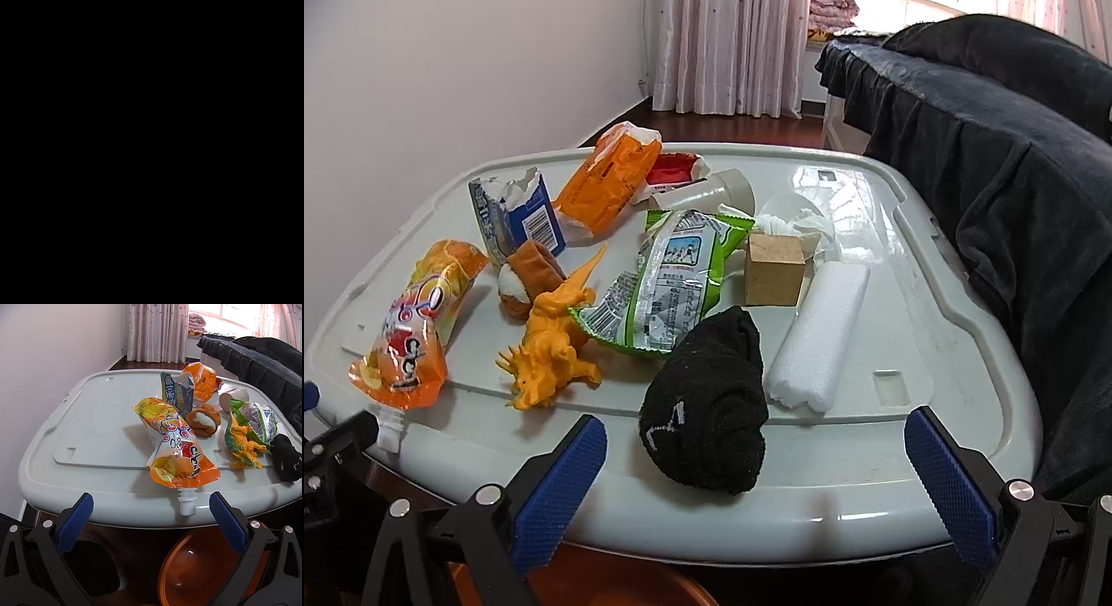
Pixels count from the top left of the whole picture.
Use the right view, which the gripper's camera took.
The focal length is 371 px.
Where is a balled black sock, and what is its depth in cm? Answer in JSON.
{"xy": [710, 413], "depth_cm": 12.8}
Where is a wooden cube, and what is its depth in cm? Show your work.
Pixel: (774, 270)
Endpoints: (773, 305), (777, 234)
Apparent size = sqrt((777 - 773)^2 + (305 - 234)^2) = 71 px
Actual size: about 4.7 cm
Depth = focal length * actual size / apparent size = 371 * 4.7 / 71 = 24.6 cm
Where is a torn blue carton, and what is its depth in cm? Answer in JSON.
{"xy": [517, 216], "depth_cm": 22.5}
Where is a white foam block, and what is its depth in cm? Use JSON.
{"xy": [818, 335], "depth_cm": 20.1}
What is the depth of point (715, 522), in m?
0.140
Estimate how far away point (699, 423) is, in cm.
12.5
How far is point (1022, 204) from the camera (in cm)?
21.8
